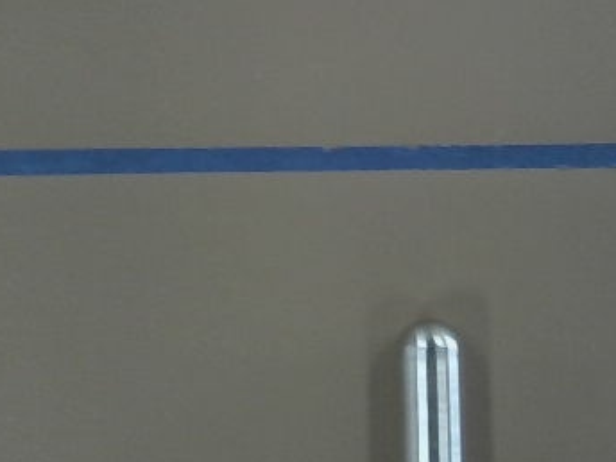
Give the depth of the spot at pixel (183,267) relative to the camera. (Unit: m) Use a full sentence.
The spot at pixel (183,267) has a depth from the camera of 0.325 m.
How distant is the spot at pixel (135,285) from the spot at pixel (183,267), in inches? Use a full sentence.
Going straight from the spot at pixel (183,267) to the spot at pixel (135,285) covers 0.8 in.
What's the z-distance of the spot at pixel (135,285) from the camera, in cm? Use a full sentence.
From the lens, the spot at pixel (135,285) is about 32.6 cm away.
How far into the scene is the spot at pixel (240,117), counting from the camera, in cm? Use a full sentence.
Looking through the camera, the spot at pixel (240,117) is about 32.0 cm away.
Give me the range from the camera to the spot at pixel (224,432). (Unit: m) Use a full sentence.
The distance between the lens and the spot at pixel (224,432) is 0.331 m.
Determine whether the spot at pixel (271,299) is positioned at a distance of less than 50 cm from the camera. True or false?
true
